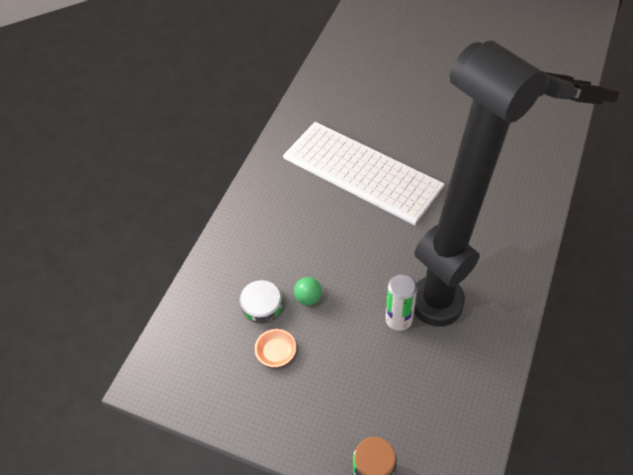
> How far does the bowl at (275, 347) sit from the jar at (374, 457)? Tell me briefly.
Best guess: 0.33 m.
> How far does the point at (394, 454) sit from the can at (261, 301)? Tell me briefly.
Best guess: 0.42 m.
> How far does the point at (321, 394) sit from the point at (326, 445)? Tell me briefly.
Best guess: 0.10 m.
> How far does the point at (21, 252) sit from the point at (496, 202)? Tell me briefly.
Best guess: 1.77 m.
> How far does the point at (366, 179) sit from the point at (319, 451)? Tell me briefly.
Best guess: 0.62 m.
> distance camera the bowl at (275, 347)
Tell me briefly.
Around 1.35 m.
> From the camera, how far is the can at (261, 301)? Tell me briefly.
Depth: 1.37 m.
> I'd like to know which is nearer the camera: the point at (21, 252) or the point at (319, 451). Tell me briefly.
Should be the point at (319, 451).
